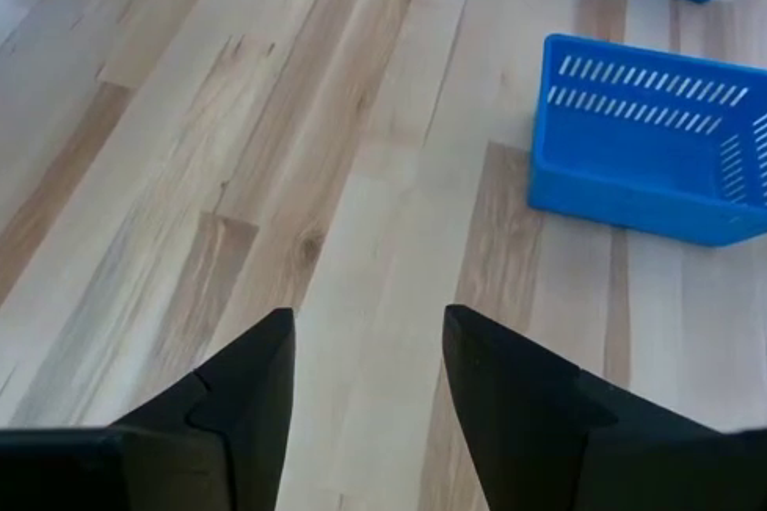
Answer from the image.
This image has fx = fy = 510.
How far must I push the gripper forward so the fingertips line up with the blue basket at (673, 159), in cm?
26.4 cm
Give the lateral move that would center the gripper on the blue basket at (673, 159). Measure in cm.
24.1 cm to the right
